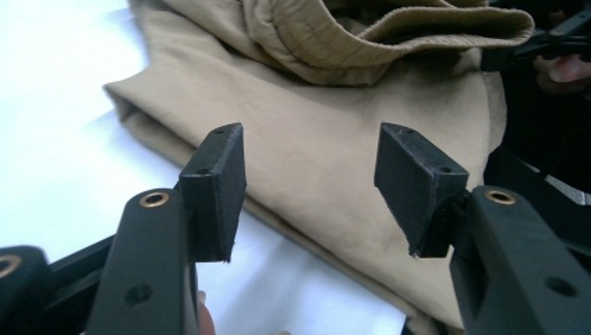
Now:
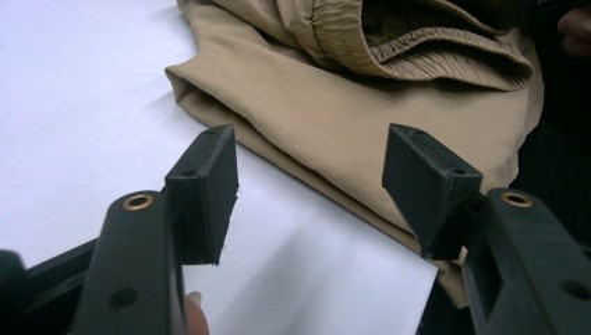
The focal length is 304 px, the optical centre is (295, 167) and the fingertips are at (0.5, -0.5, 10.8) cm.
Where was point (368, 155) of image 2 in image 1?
[333, 187]
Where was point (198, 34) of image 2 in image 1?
[150, 43]
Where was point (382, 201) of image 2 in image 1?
[346, 247]
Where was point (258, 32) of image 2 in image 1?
[219, 43]
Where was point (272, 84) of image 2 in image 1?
[230, 105]
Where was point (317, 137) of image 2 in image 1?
[279, 167]
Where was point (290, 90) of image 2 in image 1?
[251, 111]
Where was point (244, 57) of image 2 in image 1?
[201, 73]
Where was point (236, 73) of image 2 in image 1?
[189, 92]
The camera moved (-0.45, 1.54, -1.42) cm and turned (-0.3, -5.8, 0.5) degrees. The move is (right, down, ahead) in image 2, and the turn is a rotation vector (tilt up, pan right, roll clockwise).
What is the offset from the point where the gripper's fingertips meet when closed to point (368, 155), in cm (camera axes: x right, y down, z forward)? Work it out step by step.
Same point in image 1: (333, 187)
Lens distortion: small
With the camera's turn undone = (333, 187) rotated by (0.3, 5.8, -0.5) degrees = (365, 185)
Parallax in y = 185 - 155 = 30 px
Pixels from centre = 185 - 167 = 18 px
Depth = (focal length * move down - pixels from centre * move ahead) / parallax = (304 * 1.54 - 18 * (-1.42)) / 30 = (468.16 - (-25.56)) / 30 = 493.72 / 30 = 16.5 cm
Right of the camera = (x - centre x) * depth / focal length = (368 - 295) * 16.5 / 304 = 4.0 cm
Down from the camera = (y - centre y) * depth / focal length = (155 - 167) * 16.5 / 304 = -0.7 cm
Offset = (right, down, depth) - fingertips = (4.0, -0.7, 16.5) - (0.5, -0.5, 10.8) = (3.5, -0.2, 5.7) cm
Would the fingertips close on that exact spot? no
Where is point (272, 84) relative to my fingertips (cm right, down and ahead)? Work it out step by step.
Same point in image 1: (230, 105)
Lens distortion: small
With the camera's turn undone = (230, 105) rotated by (0.3, 5.8, -0.5) degrees = (261, 105)
Parallax in y = 105 - 84 = 21 px
Pixels from centre = 105 - 167 = -62 px
Depth = (focal length * move down - pixels from centre * move ahead) / parallax = (304 * 1.54 - (-62) * (-1.42)) / 21 = (468.16 - 88.04) / 21 = 380.12 / 21 = 18.1 cm
Right of the camera = (x - centre x) * depth / focal length = (272 - 295) * 18.1 / 304 = -1.4 cm
Down from the camera = (y - centre y) * depth / focal length = (84 - 167) * 18.1 / 304 = -4.9 cm
Offset = (right, down, depth) - fingertips = (-1.4, -4.9, 18.1) - (0.5, -0.5, 10.8) = (-1.9, -4.4, 7.3) cm
Would the fingertips close on that exact spot? no
